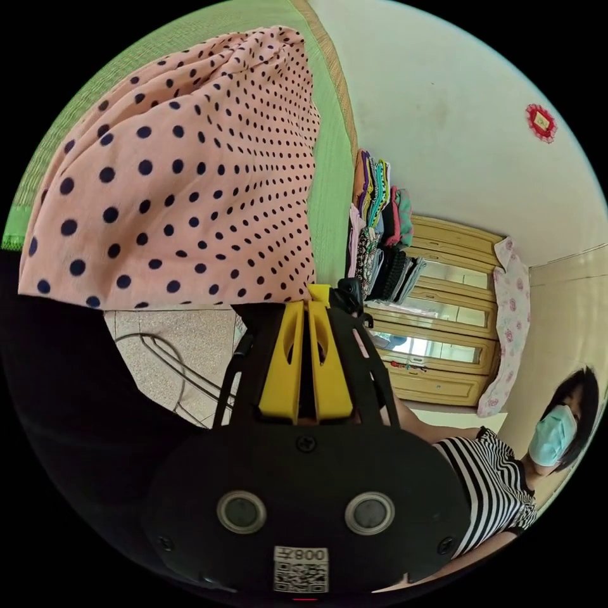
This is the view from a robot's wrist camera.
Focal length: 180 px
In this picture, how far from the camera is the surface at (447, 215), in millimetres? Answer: I'd say 1300 mm.
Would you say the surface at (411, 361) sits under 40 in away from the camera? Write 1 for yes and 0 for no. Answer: 0
